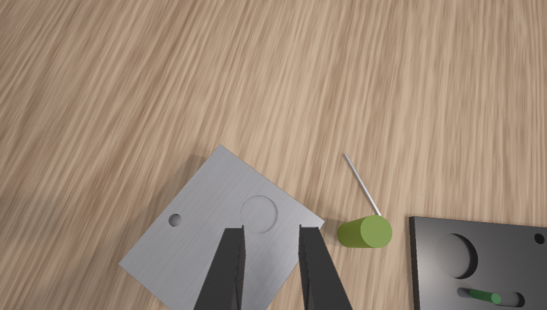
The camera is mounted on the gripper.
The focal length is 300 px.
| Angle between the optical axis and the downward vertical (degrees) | 17 degrees |
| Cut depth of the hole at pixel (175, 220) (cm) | 1.0 cm |
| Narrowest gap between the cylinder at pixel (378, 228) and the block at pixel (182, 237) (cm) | 2.3 cm |
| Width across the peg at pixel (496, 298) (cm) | 0.8 cm |
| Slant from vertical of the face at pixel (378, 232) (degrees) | 90 degrees |
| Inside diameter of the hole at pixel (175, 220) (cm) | 0.9 cm |
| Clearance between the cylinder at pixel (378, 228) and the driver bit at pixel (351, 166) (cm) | 2.1 cm |
